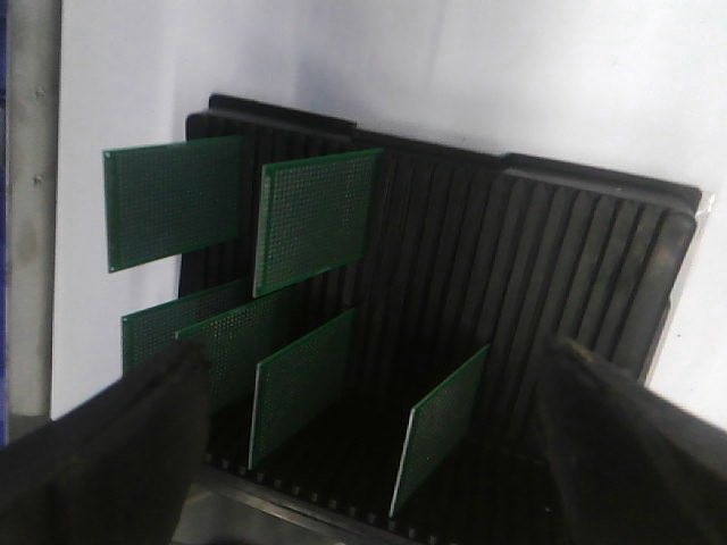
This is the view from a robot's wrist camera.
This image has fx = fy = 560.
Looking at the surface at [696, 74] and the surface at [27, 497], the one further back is the surface at [696, 74].
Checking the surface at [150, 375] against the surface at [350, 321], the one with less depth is the surface at [150, 375].
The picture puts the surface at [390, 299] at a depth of 29.7 cm.
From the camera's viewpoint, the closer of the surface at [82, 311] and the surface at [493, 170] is the surface at [493, 170].
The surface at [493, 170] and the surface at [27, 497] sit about 23.2 cm from each other.
